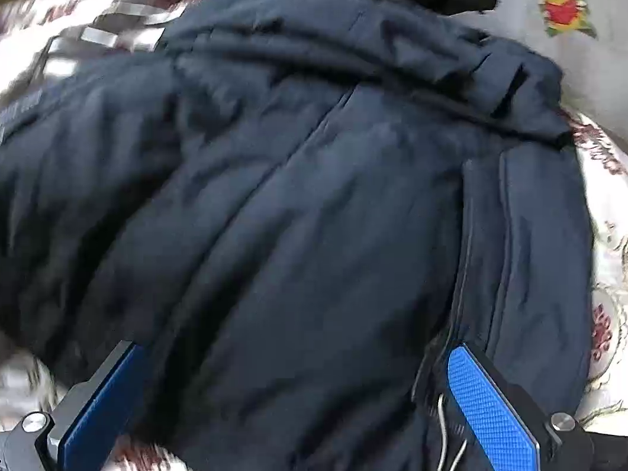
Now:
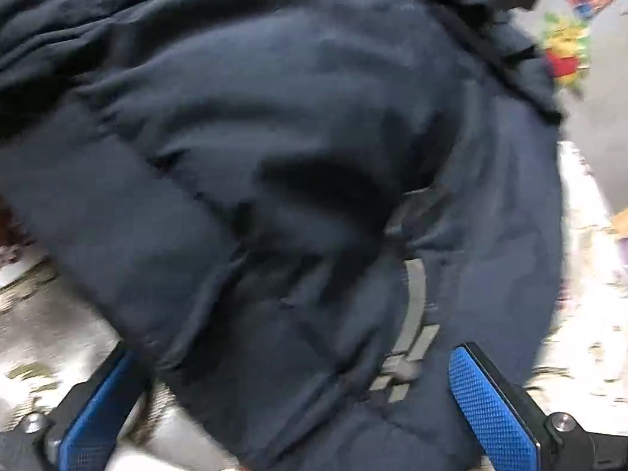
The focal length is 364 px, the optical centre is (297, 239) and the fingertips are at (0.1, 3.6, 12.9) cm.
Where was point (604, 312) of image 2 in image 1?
out of view
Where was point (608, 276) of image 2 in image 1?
out of view
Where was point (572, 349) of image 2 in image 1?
[620, 382]
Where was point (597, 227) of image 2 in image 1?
out of view
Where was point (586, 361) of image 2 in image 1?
out of view
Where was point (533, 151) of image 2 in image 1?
[547, 204]
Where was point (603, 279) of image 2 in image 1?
out of view
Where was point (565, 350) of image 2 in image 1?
[614, 387]
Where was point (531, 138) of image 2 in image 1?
[544, 187]
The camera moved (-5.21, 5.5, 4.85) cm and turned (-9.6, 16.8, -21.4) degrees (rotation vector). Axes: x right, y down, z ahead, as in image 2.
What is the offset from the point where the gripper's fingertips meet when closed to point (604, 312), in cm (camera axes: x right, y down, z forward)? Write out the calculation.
Same point in image 1: out of view, so can't triangulate
Depth by eye ≈ 17.6 cm
Right of the camera ≈ 20.7 cm
Down from the camera ≈ 4.9 cm
Offset = (right, down, depth) − fingertips = (20.7, 4.9, 17.6) − (0.1, 3.6, 12.9) = (20.6, 1.3, 4.7) cm
Between the fingers? no
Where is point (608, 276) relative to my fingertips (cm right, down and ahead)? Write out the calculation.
Same point in image 1: out of view, so can't triangulate
Depth by eye ≈ 19.5 cm
Right of the camera ≈ 23.1 cm
Down from the camera ≈ 2.7 cm
Offset = (right, down, depth) − fingertips = (23.1, 2.7, 19.5) − (0.1, 3.6, 12.9) = (23.0, -0.9, 6.6) cm
Between the fingers? no
